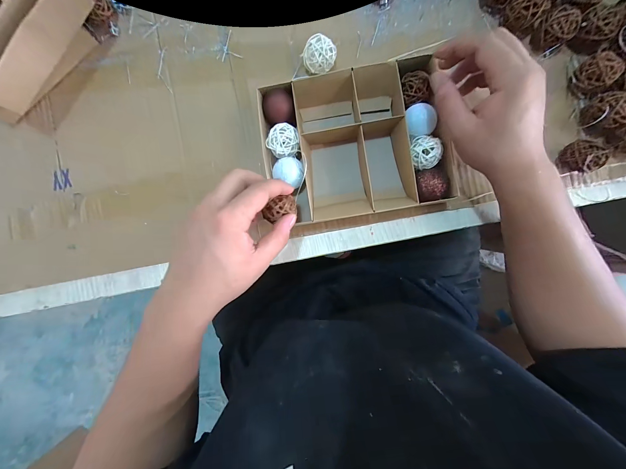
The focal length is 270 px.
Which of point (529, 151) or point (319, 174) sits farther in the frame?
point (319, 174)

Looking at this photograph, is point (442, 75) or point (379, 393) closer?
point (379, 393)

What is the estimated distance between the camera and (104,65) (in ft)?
1.17

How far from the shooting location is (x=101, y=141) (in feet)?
1.17

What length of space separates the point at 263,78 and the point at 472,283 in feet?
1.48

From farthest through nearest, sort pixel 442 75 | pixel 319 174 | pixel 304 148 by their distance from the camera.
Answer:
1. pixel 319 174
2. pixel 304 148
3. pixel 442 75

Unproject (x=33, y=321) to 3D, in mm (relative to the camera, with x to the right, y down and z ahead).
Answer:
(-1181, 366, 1119)

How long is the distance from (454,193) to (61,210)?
504mm

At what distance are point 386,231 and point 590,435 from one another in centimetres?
23.1

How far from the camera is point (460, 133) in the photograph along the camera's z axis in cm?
25.4

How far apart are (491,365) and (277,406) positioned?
7.36 inches

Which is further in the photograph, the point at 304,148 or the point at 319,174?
the point at 319,174

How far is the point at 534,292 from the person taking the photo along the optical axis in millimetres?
295

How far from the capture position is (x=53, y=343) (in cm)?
114.7

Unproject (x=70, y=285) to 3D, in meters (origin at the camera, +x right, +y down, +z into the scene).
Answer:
(-0.336, 0.070, 0.368)

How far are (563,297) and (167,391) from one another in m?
0.40

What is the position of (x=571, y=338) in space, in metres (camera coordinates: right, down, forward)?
(0.271, 0.109, 0.278)

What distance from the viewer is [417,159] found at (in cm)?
30.4

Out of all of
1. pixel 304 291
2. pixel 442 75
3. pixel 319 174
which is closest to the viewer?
pixel 442 75

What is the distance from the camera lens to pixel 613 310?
0.841 ft

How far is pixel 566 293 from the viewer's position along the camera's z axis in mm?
271

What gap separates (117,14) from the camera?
35.2cm

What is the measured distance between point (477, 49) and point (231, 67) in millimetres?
279
